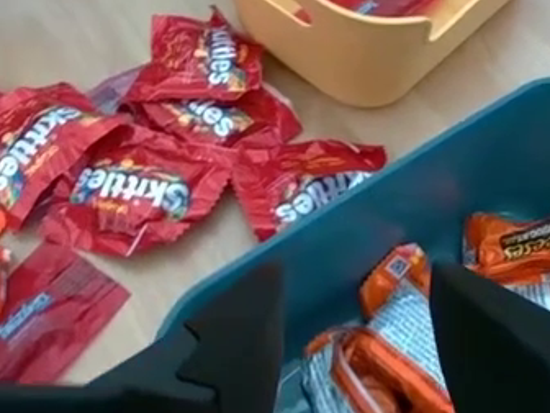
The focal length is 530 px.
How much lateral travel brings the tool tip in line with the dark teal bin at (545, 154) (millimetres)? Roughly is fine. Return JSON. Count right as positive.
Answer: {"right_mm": 92}
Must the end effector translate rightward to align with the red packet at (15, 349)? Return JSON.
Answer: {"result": false}
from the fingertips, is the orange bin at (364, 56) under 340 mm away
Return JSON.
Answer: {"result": true}
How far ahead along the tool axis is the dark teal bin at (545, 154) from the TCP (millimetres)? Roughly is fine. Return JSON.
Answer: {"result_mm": 126}
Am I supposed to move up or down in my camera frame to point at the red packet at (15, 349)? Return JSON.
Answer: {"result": "down"}
